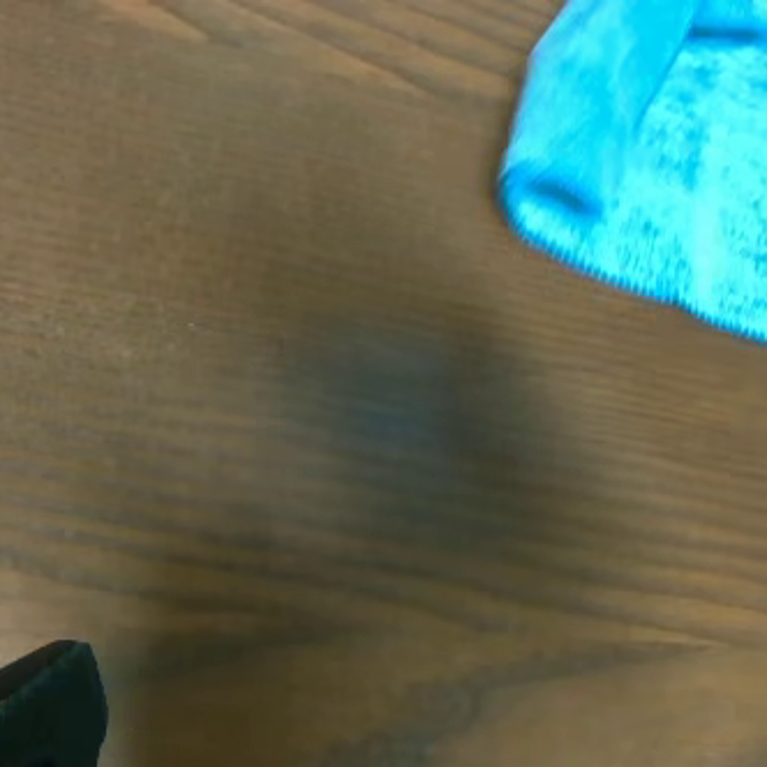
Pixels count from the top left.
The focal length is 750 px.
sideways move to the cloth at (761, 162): right 0.127m
